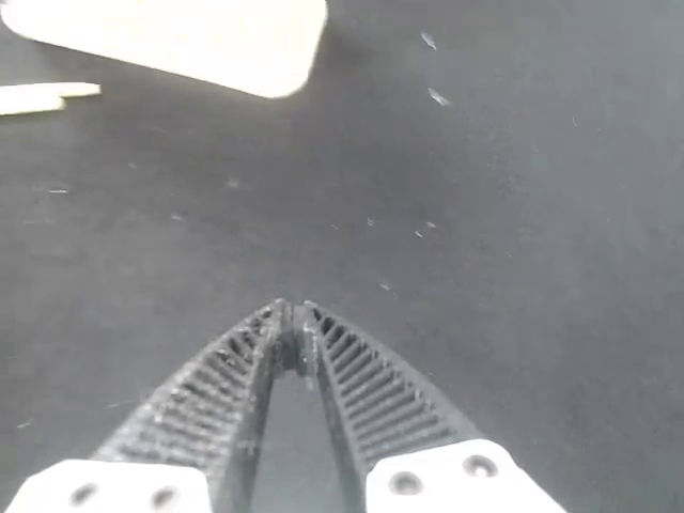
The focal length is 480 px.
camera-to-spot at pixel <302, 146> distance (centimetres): 21.7
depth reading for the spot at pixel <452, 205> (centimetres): 21.1
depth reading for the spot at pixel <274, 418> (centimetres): 17.8
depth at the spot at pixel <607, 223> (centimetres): 21.2
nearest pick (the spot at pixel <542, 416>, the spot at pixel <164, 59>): spot at pixel <542, 416>
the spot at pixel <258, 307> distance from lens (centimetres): 19.1
